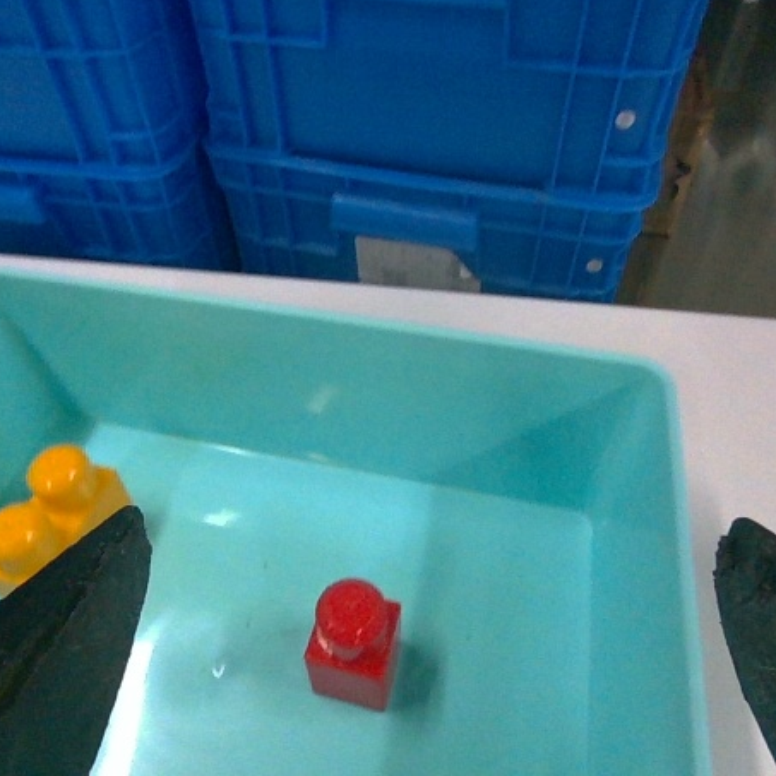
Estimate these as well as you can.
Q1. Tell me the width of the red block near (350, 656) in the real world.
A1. Approximately 3.3 cm.

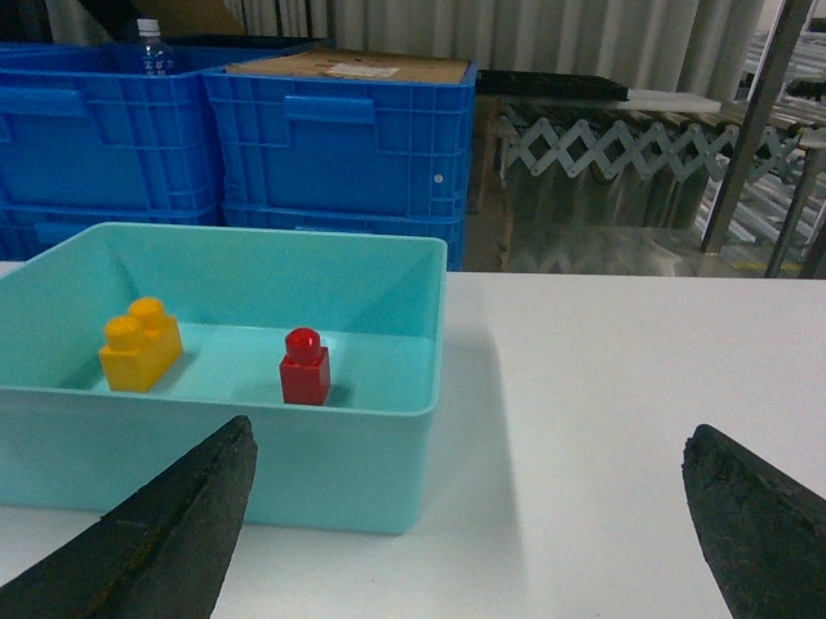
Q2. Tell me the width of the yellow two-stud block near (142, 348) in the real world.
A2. Approximately 6.7 cm.

